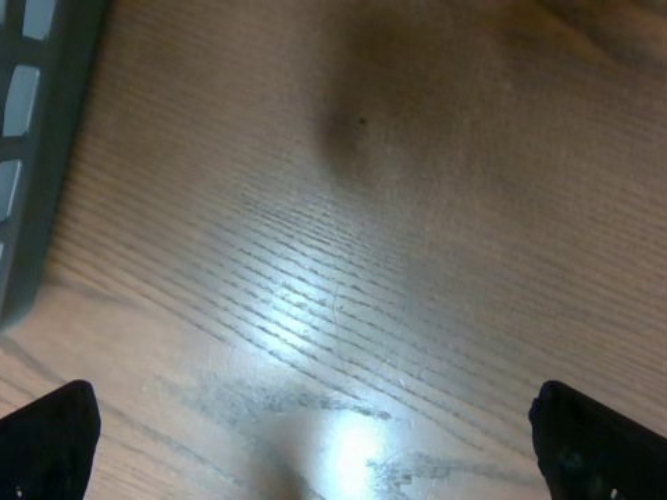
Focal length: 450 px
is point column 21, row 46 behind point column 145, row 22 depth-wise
no
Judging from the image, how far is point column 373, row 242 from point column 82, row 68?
151 mm
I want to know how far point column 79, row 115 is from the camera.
209 mm
